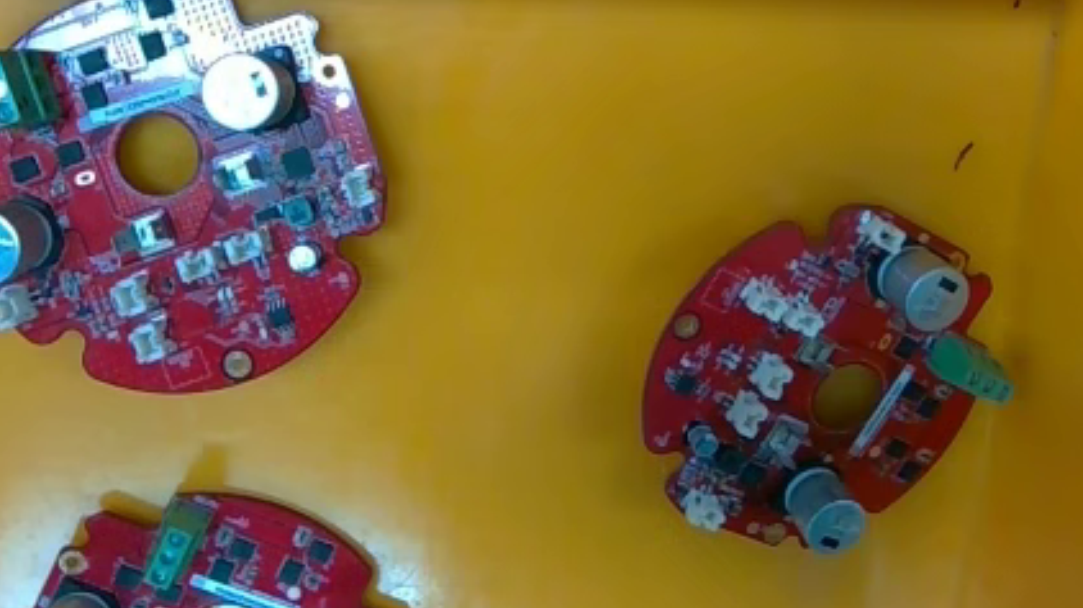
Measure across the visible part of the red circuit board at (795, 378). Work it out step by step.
Actual size ≈ 7.5 cm
Edges: (645, 425), (929, 337)
Size in the image = √((929 − 645)² + (425 − 337)²) = 297 px
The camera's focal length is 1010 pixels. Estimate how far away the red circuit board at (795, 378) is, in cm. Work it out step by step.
Distance from the camera = focal length × actual size / size in the image = 1010 × 7.5 / 297 = 25.5 cm
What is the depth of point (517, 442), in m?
0.257
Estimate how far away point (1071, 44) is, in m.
0.238
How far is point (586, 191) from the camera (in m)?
0.241
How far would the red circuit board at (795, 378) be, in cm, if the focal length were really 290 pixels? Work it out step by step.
Distance from the camera = focal length × actual size / size in the image = 290 × 7.5 / 297 = 7.3 cm
